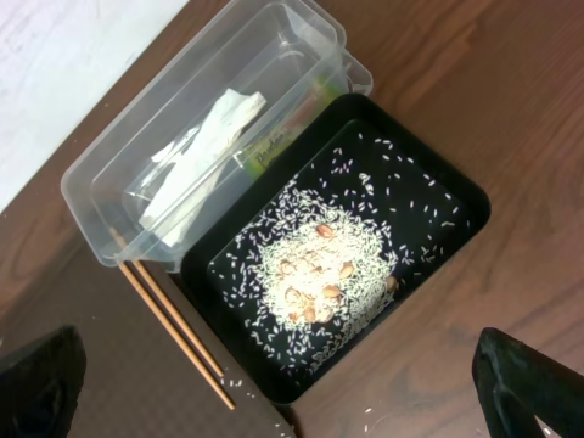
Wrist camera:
The maximum extent of the black tray at (430, 187) is roughly 287 millimeters.
The width of the black tray at (430, 187) is 189 millimeters.
Depth-wise, of the chopstick at (178, 338) and the black tray at (430, 187), the nearer is the black tray.
